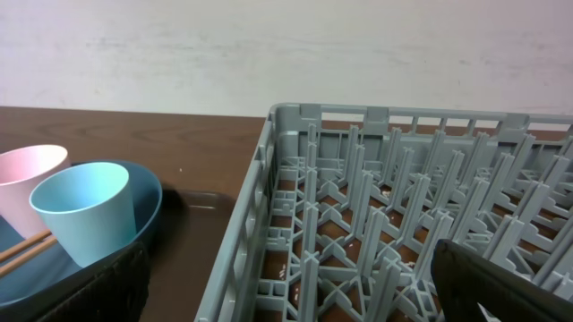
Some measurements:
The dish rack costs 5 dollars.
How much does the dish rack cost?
5 dollars
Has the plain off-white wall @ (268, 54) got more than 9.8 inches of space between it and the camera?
Yes
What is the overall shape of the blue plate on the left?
round
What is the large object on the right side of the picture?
a grey dish rack
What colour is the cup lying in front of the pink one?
light blue
